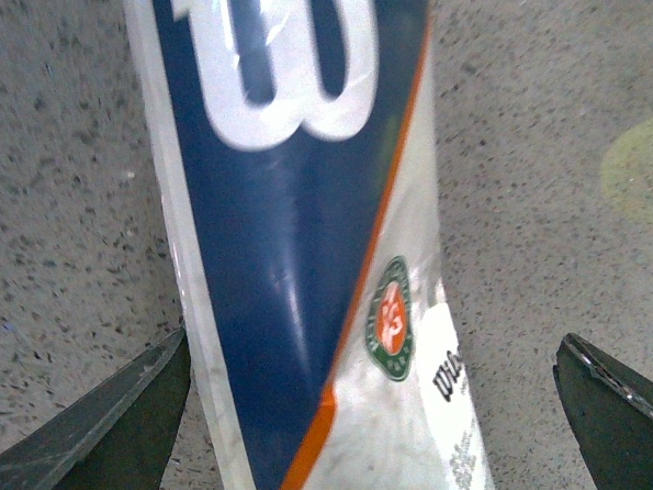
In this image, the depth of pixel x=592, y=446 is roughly 0.087 m.
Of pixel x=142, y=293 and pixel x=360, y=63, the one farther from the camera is pixel x=142, y=293.
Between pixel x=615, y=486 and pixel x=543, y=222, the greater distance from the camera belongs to pixel x=543, y=222.
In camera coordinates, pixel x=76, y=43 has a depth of 0.114 m.
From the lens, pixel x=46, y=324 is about 0.119 m away.
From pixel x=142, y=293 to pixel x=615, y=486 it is 0.122 m.
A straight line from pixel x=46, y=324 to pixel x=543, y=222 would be 0.186 m long.
